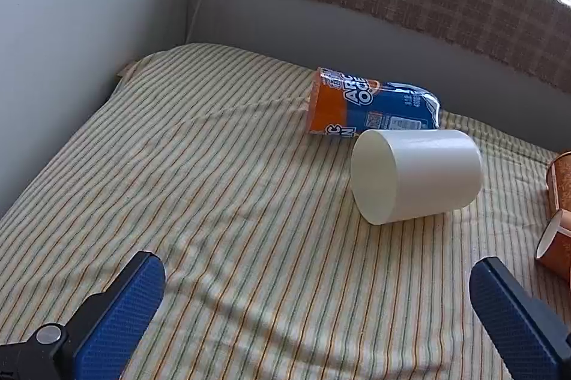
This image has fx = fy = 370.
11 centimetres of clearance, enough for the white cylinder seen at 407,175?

Yes.

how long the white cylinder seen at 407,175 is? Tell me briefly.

About 11 centimetres, I think.

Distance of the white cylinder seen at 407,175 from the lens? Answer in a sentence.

The camera is 25 centimetres from the white cylinder seen at 407,175.

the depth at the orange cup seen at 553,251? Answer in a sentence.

That's 26 centimetres.

